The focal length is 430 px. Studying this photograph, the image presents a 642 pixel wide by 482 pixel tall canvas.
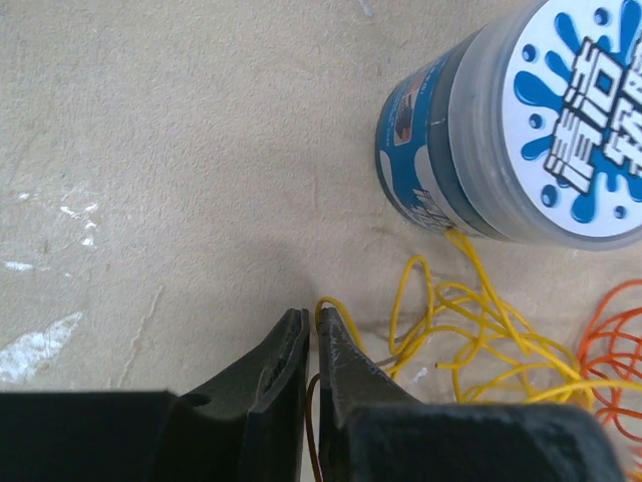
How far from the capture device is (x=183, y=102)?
0.14m

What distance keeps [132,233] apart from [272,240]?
45 mm

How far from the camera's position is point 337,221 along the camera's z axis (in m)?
0.16

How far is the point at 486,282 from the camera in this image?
0.565ft

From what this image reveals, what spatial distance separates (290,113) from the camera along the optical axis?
150 millimetres

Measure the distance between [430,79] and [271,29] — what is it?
5.9cm

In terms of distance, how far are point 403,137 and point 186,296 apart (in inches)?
3.48

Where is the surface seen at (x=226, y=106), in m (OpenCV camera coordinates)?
(-0.031, -0.044, 0.144)

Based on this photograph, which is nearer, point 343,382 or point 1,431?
point 1,431

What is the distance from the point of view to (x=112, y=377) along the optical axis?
14.3 cm

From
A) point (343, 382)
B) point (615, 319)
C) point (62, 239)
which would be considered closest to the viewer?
point (343, 382)

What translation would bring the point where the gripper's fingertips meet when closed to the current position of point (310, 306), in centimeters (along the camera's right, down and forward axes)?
(-0.1, -0.2, 0.9)

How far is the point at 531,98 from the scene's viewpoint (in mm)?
92

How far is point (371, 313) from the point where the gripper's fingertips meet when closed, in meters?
0.03

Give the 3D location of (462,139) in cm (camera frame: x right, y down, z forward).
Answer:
(3.4, -2.4, 10.1)

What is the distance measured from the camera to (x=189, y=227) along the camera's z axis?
0.14 metres

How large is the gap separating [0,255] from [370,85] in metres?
0.13

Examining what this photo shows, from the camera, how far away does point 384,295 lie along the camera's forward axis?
0.16 meters

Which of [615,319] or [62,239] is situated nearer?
[62,239]

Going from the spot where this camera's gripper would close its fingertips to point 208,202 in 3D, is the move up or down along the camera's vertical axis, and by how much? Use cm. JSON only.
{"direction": "up", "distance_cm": 3.9}

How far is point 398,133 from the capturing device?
136mm

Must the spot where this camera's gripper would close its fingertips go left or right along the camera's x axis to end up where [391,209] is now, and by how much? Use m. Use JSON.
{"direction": "right", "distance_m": 0.029}

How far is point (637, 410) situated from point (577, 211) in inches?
6.44

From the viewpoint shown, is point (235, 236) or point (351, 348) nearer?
point (351, 348)

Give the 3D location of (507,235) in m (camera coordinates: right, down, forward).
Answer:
(0.049, -0.001, 0.112)

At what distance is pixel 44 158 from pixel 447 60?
0.401 ft

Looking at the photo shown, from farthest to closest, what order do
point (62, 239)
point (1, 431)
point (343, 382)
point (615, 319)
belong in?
point (615, 319) → point (62, 239) → point (343, 382) → point (1, 431)
